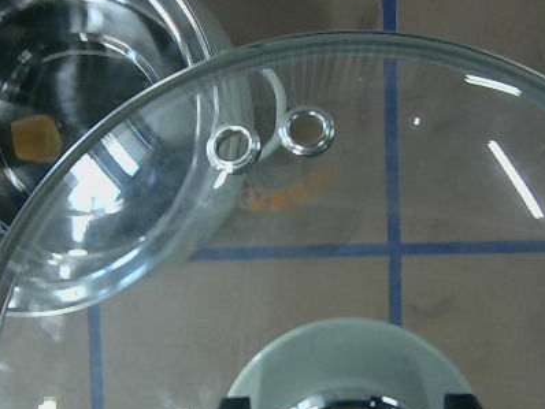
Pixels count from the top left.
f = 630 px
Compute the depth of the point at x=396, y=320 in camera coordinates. From where the picture was taken, the point at x=396, y=320 is about 18.9 inches away.
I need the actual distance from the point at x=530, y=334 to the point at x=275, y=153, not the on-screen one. The point at x=530, y=334 and the point at x=275, y=153 sit about 12.3 inches from each other.
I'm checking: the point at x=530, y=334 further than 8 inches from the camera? Yes.
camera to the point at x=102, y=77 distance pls The point at x=102, y=77 has a depth from the camera of 18.5 inches.
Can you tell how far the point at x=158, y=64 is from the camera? The z-distance from the camera to the point at x=158, y=64 is 17.7 inches.
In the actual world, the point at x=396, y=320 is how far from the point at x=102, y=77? The actual distance between the point at x=396, y=320 and the point at x=102, y=77 is close to 11.2 inches.
